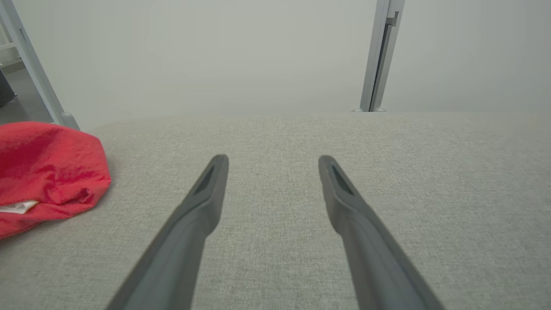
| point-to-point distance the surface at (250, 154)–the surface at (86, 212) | 7.3 inches |
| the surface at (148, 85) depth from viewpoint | 28.0 inches |
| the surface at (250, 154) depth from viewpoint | 12.1 inches |
